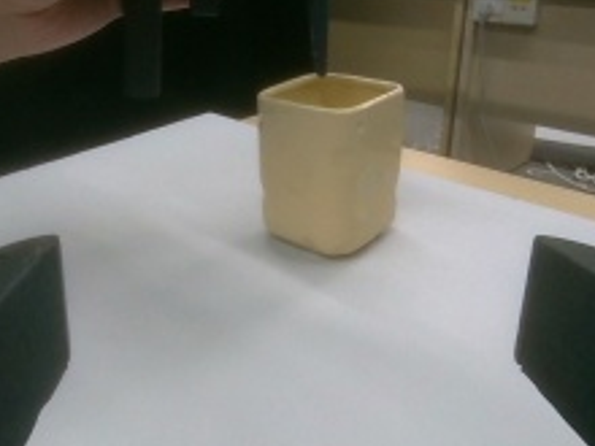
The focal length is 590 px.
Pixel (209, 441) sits 27.5cm from the camera.
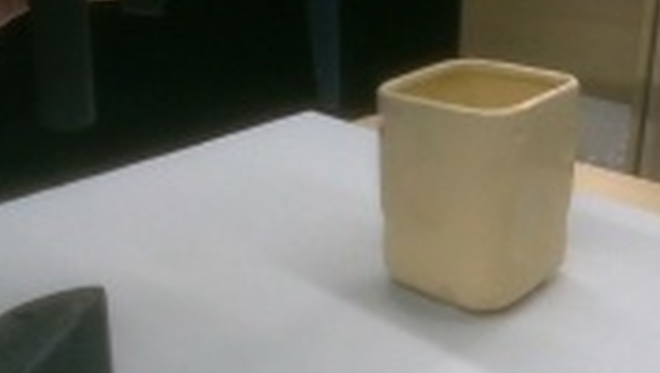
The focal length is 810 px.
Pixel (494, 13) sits 200.6cm from the camera.
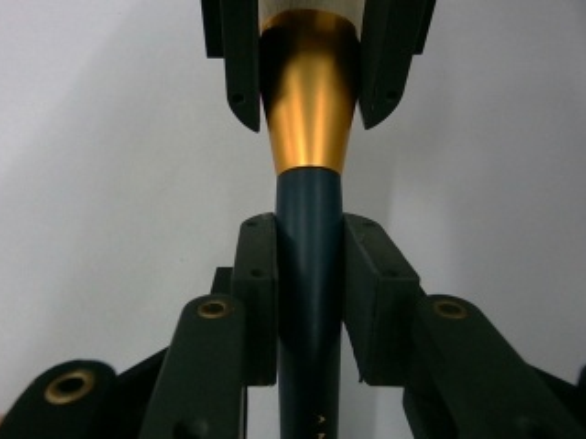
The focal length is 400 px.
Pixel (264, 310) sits 7.2cm from the camera.
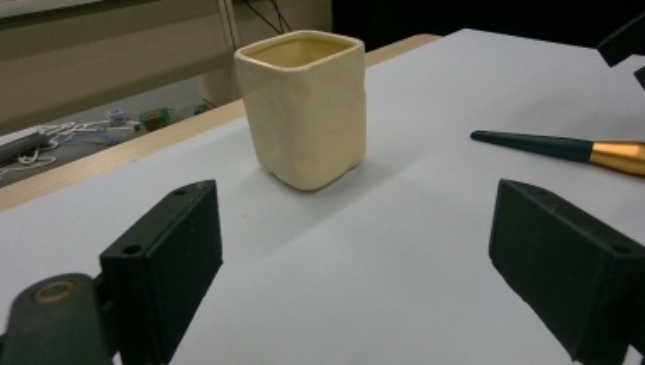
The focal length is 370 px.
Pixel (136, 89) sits 149.9cm from the camera.
